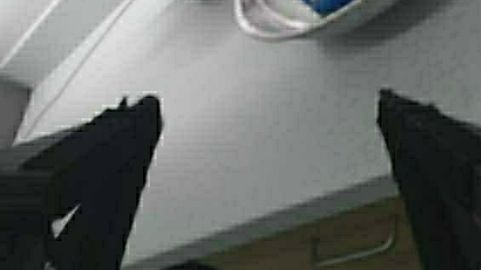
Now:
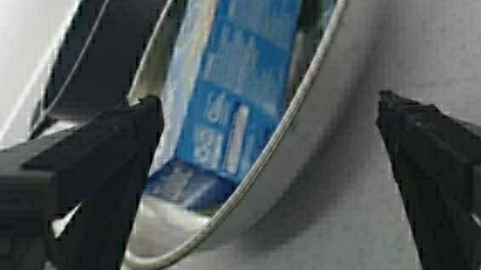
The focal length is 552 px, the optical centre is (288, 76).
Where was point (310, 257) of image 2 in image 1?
[458, 9]
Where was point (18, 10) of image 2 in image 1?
out of view
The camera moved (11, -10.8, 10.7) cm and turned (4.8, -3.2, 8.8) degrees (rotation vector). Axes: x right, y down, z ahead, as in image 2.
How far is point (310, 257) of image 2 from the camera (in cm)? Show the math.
In image 1: (458, 9)
Lens distortion: small
Corrected for the turn = (458, 9) rotated by (-4.8, 3.2, -8.8) degrees = (482, 27)
Shift in y = 27 - 257 = -230 px
Pixels from centre = 27 - 76 = -49 px
Depth = (focal length * move down - pixels from centre * move ahead) / shift = (552 * (-10.8) - (-49) * 10.7) / (-230) = (-5961.6 - (-524.3)) / (-230) = -5437.3 / (-230) = 23.6 cm
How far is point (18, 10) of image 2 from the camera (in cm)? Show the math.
In image 1: out of view, so can't triangulate
Depth ≈ 78.4 cm
